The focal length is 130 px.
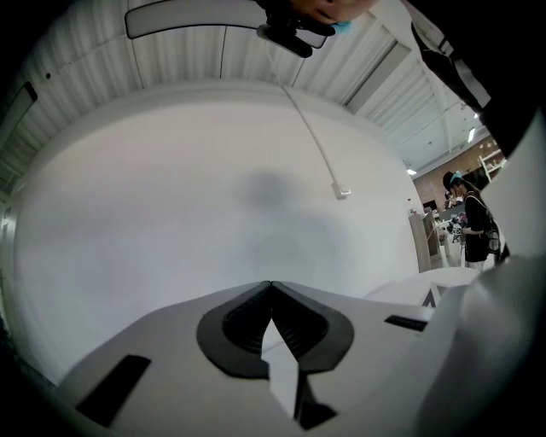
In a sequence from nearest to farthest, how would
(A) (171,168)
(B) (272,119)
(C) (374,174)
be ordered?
(A) (171,168) → (B) (272,119) → (C) (374,174)

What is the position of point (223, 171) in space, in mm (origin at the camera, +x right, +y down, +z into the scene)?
(-196, -187, 487)

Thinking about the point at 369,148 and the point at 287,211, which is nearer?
the point at 287,211

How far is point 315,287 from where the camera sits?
45.9 centimetres

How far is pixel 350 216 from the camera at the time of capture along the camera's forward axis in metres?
0.610

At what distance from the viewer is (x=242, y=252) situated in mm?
426

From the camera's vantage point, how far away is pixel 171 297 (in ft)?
1.044

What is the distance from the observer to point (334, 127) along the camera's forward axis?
0.843m

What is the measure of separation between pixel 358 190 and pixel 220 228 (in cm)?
77.8

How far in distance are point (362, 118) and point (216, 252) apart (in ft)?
6.782

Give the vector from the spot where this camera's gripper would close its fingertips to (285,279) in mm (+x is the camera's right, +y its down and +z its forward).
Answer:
(39, 172, 328)

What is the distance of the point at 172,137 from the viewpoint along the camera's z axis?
46.4 cm

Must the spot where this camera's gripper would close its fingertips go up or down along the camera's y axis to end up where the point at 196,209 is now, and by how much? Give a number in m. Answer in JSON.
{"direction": "up", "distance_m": 0.081}

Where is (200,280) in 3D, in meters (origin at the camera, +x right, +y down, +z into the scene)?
(-0.232, 0.206, 0.363)

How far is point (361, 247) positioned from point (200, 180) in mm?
805

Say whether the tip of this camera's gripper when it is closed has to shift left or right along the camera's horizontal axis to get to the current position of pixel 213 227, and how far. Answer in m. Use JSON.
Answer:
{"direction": "left", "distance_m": 0.211}

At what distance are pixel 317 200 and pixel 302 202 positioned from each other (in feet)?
0.283

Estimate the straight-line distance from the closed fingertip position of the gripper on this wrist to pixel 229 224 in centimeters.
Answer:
36.6

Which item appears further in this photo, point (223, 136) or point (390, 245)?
point (390, 245)

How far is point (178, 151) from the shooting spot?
0.456m

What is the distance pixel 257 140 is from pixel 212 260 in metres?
0.570

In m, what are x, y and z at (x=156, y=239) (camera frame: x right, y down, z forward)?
(-0.399, 0.077, 0.353)

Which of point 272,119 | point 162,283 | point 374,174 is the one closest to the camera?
point 162,283

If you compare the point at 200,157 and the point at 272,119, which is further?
the point at 272,119

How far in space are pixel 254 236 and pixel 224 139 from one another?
1.543 feet

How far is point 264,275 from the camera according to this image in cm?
42.3

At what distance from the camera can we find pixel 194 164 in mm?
462
